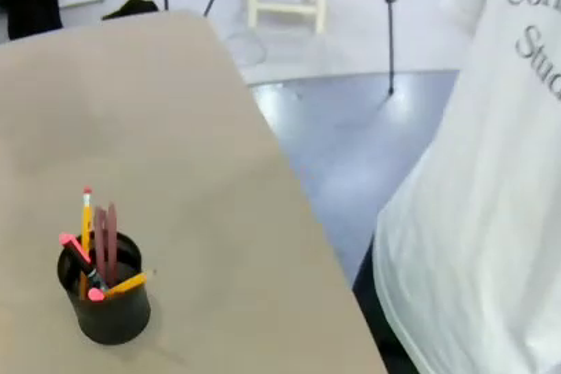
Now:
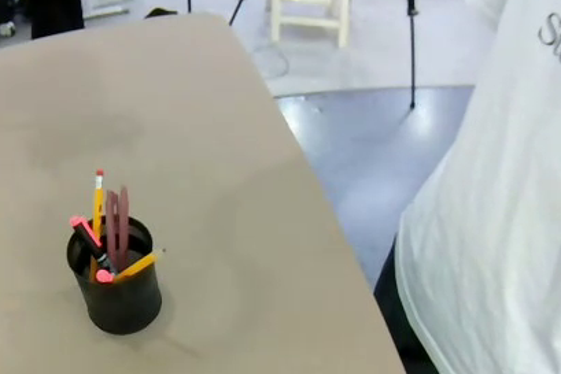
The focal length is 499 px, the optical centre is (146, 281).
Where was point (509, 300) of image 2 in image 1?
[486, 302]
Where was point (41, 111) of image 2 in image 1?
[23, 117]
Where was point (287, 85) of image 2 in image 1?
[264, 72]
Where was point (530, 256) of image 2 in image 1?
[506, 262]
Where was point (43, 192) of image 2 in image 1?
[28, 201]
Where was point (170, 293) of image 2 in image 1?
[158, 301]
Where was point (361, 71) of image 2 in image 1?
[338, 57]
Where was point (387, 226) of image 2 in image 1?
[365, 214]
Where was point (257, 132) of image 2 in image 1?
[238, 135]
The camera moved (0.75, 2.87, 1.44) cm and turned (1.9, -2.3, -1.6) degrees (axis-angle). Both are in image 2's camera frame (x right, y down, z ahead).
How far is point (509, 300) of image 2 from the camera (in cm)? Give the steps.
Same point in image 1: (486, 302)
Lens distortion: too large to triangulate
Depth by eye ≈ 43.0 cm
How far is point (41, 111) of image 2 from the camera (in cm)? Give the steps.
Same point in image 1: (23, 117)
Lens distortion: too large to triangulate
Depth by eye ≈ 76.1 cm
